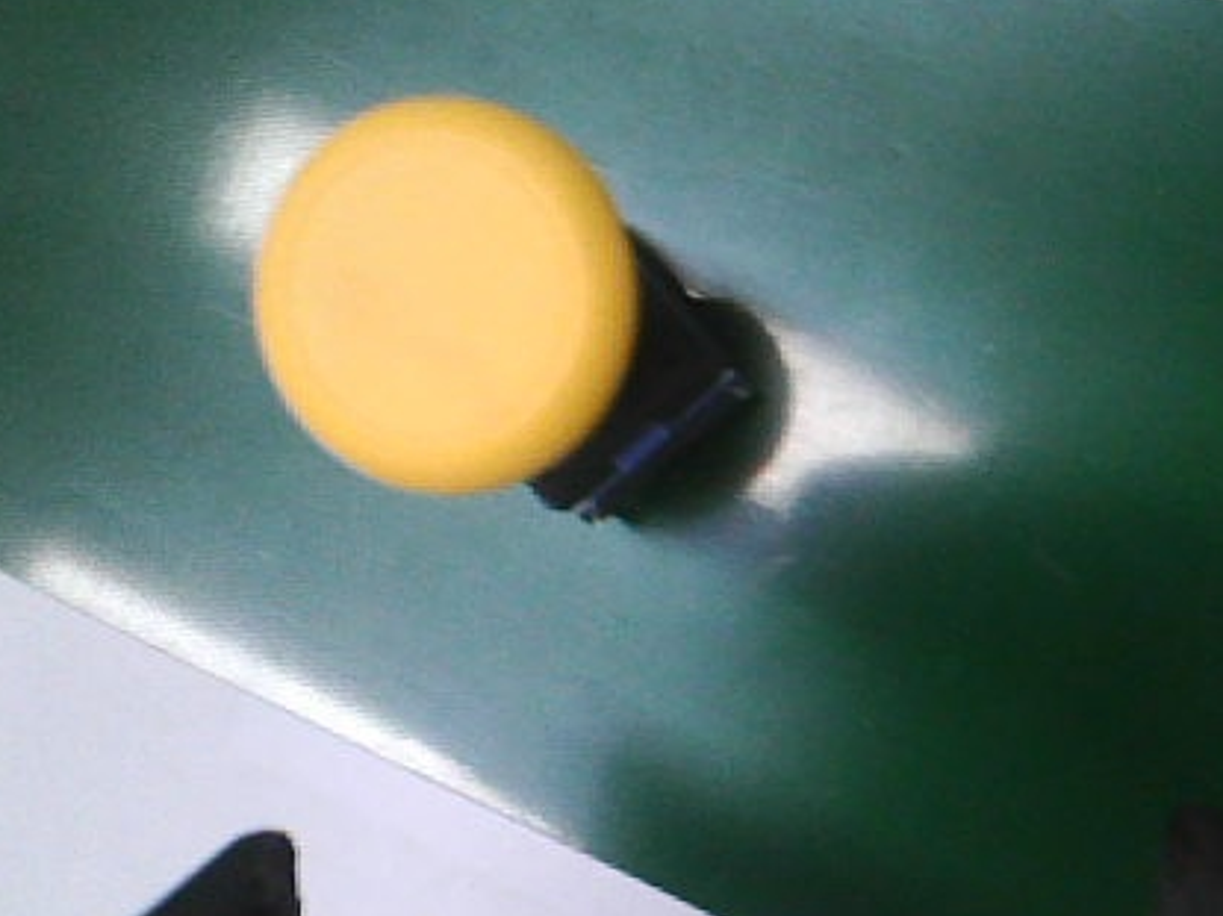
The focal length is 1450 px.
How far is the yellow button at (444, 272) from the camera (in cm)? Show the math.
Physical span ≈ 3.8 cm
Endpoints: (444, 98), (444, 493)
Apparent span = 493 - 98 = 395 px
Depth = focal length * physical span / apparent span = 1450 * 3.8 / 395 = 13.9 cm
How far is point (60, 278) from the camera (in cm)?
22.4
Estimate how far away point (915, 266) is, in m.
0.208
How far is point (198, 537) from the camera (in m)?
0.223
